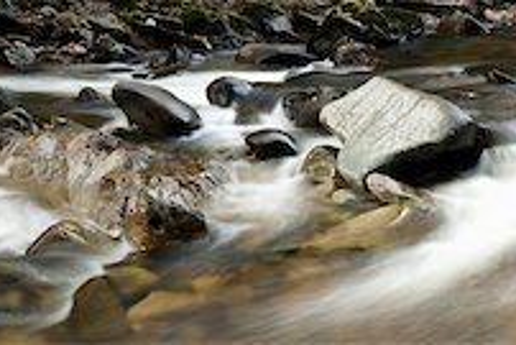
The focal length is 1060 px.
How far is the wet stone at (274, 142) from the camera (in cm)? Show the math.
Edges: (245, 154), (298, 146)
Real size ≈ 36.1 cm
Apparent size = √((298 - 245)² + (154 - 146)²) = 54 px
Distance from the camera = focal length · real size / apparent size = 1060 · 36.1 / 54 = 708.6 cm
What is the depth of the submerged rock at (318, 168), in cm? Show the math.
Edges: (320, 145), (320, 184)
Real size ≈ 25.1 cm
Apparent size = 184 - 145 = 39 px
Distance from the camera = focal length · real size / apparent size = 1060 · 25.1 / 39 = 682.2 cm
